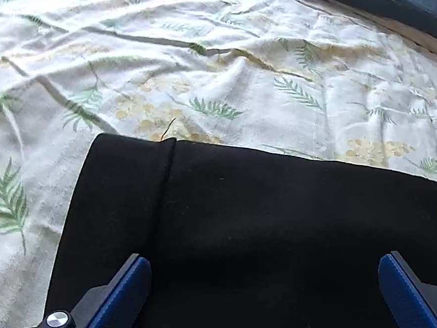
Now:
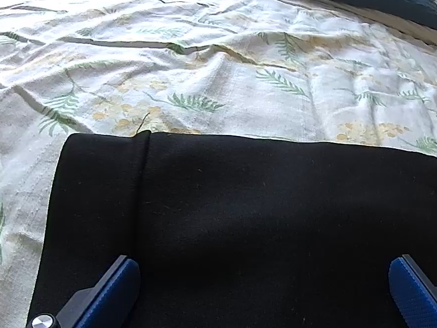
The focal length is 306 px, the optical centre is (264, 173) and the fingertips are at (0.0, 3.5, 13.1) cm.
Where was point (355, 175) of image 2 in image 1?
[364, 194]
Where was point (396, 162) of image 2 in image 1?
[399, 185]
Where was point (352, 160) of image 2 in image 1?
[359, 180]
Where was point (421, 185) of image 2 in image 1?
[420, 208]
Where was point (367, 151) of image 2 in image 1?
[373, 172]
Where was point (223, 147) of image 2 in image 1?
[242, 159]
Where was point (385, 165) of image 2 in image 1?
[388, 187]
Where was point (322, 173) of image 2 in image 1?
[331, 190]
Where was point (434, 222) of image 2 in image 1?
[432, 243]
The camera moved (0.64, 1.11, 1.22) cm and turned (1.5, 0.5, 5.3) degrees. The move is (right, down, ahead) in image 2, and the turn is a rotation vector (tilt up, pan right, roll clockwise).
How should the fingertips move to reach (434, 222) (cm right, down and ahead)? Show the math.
In image 1: (432, 243)
Lens distortion: too large to triangulate
Depth ≈ 13.6 cm
Right of the camera ≈ 8.6 cm
Down from the camera ≈ 2.5 cm
Offset = (right, down, depth) - fingertips = (8.6, 2.5, 13.6) - (0.0, 3.5, 13.1) = (8.6, -1.0, 0.5) cm
If I closed now, would that point be between the fingertips? no
